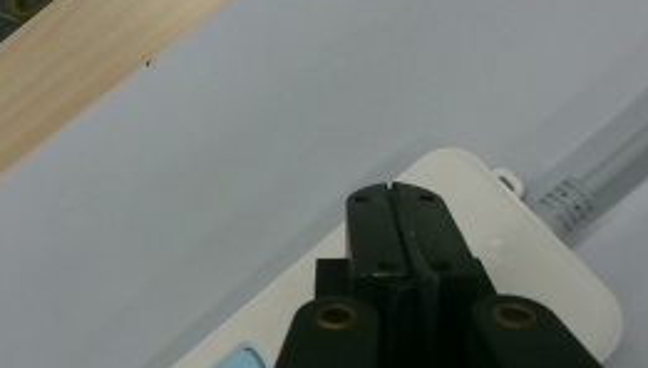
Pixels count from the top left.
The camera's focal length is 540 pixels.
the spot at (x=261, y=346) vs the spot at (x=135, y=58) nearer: spot at (x=261, y=346)
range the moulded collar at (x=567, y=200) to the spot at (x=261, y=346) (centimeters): 10
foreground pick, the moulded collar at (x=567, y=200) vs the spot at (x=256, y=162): moulded collar at (x=567, y=200)
